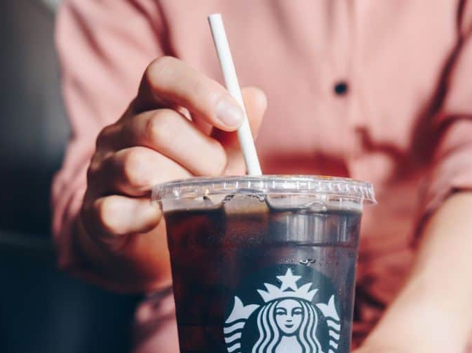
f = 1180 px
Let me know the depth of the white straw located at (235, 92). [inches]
Approximately 22 inches
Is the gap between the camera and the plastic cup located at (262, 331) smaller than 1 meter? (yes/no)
Yes
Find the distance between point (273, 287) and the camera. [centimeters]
Approximately 53 centimeters
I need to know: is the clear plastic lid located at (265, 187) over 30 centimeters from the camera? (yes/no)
Yes
